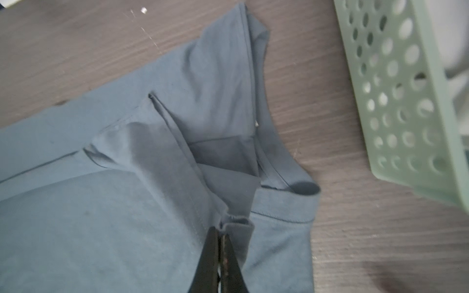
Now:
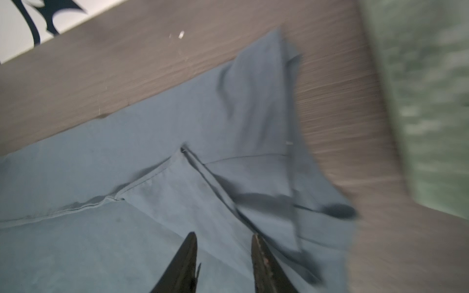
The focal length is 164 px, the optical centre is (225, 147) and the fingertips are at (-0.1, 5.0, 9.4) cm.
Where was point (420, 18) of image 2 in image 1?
out of view
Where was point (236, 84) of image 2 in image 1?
[203, 63]
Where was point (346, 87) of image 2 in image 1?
[312, 65]
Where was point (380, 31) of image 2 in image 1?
[347, 4]
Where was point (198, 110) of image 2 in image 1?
[164, 92]
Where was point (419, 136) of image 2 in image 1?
[377, 110]
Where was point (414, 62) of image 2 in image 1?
[374, 34]
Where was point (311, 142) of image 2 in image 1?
[278, 122]
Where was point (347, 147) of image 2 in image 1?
[312, 126]
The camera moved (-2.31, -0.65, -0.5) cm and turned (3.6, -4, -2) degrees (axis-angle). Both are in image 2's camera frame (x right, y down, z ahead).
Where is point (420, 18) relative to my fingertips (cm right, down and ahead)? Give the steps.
Match in image 1: out of view, so can't triangulate
Estimated depth ≈ 11.5 cm
Right of the camera ≈ 13.6 cm
Down from the camera ≈ -8.4 cm
Offset = (right, down, depth) - fingertips = (13.6, -8.4, 11.5) - (-0.1, 5.0, 9.4) = (13.7, -13.4, 2.1) cm
Would closing now pinch that exact spot? no
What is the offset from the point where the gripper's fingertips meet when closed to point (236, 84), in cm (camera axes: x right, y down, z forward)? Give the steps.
Match in image 1: (203, 63)
Lens distortion: small
Without the rotation = (203, 63) rotated by (-3.6, 4, 2) degrees = (218, 76)
Disparity in x = 218 - 236 = -18 px
Pixels from centre = 218 - 225 = -7 px
Depth = (focal length × move right - pixels from centre × move ahead) / disparity = (164 × (-2.31) - (-7) × (-0.5)) / (-18) = (-378.84 - 3.5) / (-18) = -382.34 / (-18) = 21.2 cm
Right of the camera ≈ 1.5 cm
Down from the camera ≈ -7.7 cm
Offset = (right, down, depth) - fingertips = (1.5, -7.7, 21.2) - (-0.1, 5.0, 9.4) = (1.6, -12.7, 11.8) cm
Would closing now pinch that exact spot? no
